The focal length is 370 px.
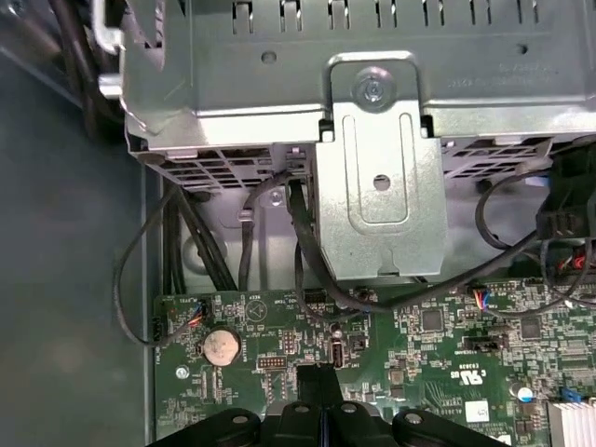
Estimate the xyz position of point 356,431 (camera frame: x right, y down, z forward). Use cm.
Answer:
(1.5, 5.1, 9.2)

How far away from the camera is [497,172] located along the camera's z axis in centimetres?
21.7

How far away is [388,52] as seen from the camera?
0.474 feet

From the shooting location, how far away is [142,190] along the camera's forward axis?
211 mm

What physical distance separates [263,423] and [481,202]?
172mm

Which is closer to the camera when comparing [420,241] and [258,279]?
[420,241]

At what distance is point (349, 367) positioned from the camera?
8.39 inches

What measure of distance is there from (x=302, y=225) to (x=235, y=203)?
0.10m

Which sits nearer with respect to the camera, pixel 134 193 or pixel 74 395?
pixel 74 395

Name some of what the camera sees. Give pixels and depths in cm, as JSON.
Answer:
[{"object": "coin cell battery", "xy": [221, 345], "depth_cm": 20.8}, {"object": "silver metal bracket", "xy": [382, 177], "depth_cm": 14.1}]

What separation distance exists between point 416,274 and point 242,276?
12.0cm

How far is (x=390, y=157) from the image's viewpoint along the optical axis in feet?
0.46

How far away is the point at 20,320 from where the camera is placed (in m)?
0.12

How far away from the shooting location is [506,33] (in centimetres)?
14.4

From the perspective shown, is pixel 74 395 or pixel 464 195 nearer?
pixel 74 395

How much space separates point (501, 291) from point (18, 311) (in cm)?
23.3

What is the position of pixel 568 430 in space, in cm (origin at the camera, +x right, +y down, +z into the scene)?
(15.1, 11.2, 20.2)

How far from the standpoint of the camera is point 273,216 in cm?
23.4
